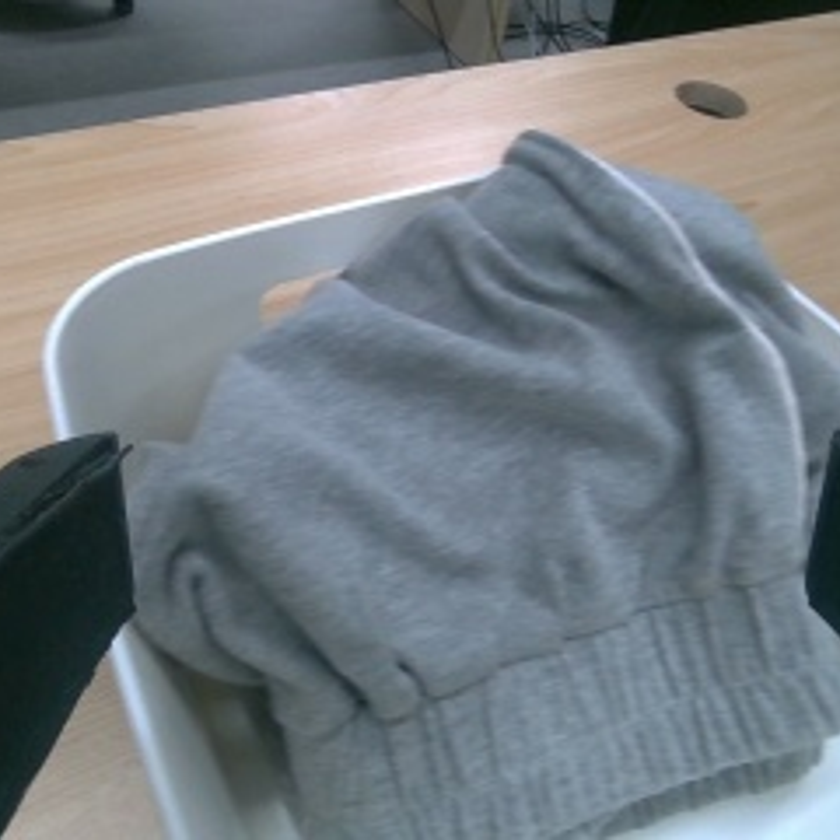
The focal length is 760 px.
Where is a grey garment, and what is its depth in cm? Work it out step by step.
Location: (470, 519)
Edge pixels: (284, 730), (803, 343)
Size in the image = √((803 − 284)² + (730 − 343)²) = 647 px
Real size ≈ 16.7 cm
Depth = focal length × real size / size in the image = 760 × 16.7 / 647 = 19.6 cm
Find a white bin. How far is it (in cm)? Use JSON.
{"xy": [152, 323], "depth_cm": 21.4}
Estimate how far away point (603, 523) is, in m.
0.194
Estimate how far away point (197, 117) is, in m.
0.430
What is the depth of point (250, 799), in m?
0.209
